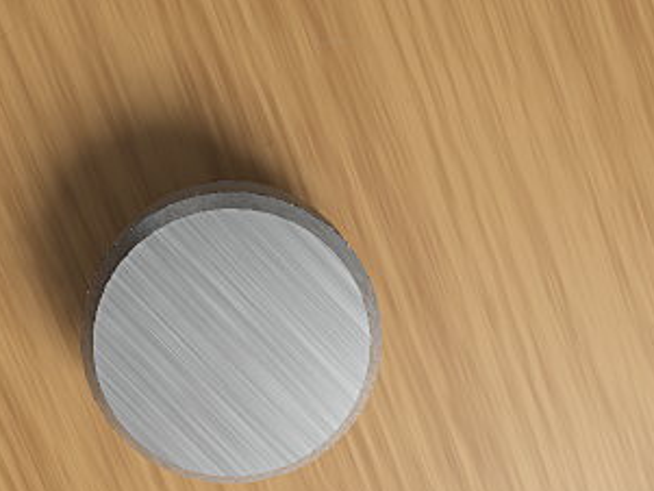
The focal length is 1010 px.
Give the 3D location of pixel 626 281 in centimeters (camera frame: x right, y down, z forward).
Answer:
(9.2, 1.1, 32.6)

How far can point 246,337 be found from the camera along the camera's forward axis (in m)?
0.28

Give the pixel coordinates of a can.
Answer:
[231,333]

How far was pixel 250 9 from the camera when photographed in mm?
298

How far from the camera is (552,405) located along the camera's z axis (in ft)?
1.08

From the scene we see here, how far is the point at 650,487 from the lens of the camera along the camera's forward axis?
0.34 meters

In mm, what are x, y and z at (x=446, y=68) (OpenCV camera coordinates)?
(35, -53, 307)

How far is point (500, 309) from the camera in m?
0.32

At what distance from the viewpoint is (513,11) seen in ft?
1.01

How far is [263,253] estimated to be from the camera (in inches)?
10.86

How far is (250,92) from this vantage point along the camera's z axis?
30.2 centimetres
